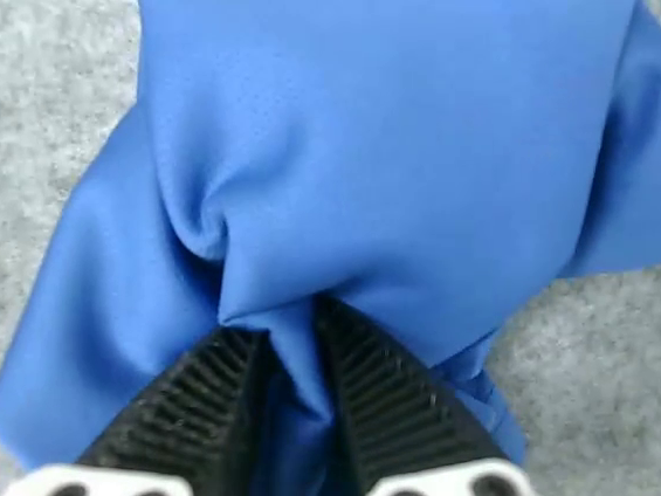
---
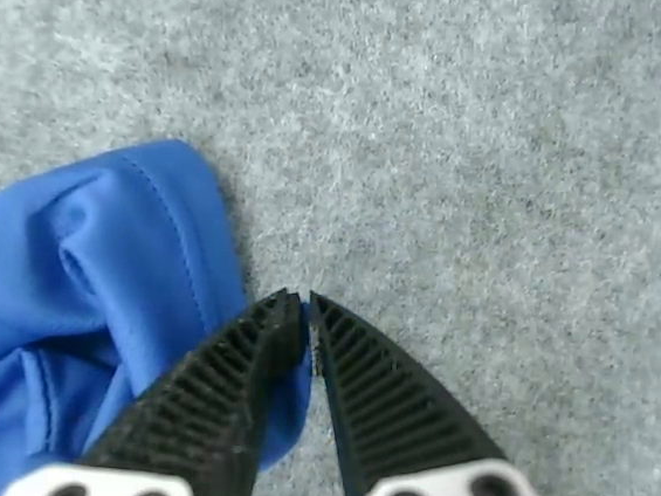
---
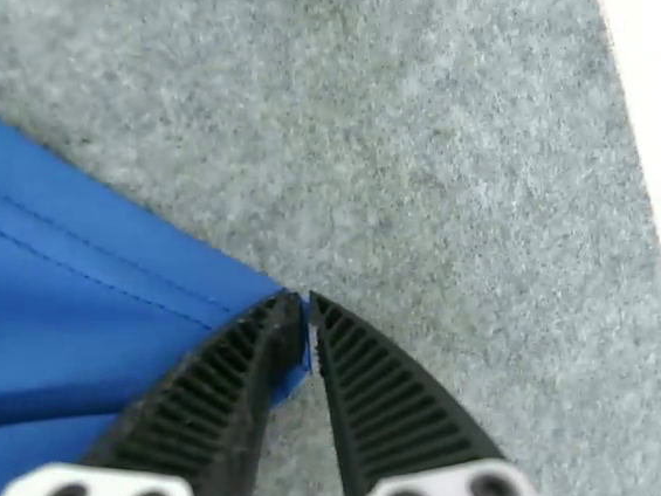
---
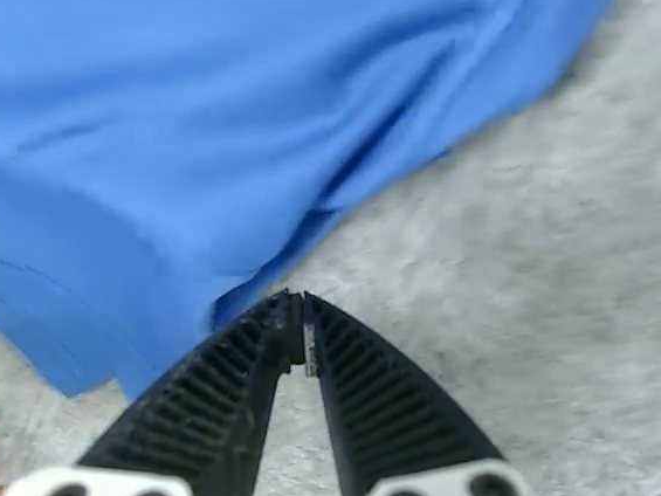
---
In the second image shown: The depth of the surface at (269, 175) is 14.3 cm.
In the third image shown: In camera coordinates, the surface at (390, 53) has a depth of 14.9 cm.
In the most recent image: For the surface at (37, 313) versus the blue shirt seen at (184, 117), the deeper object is the surface at (37, 313).
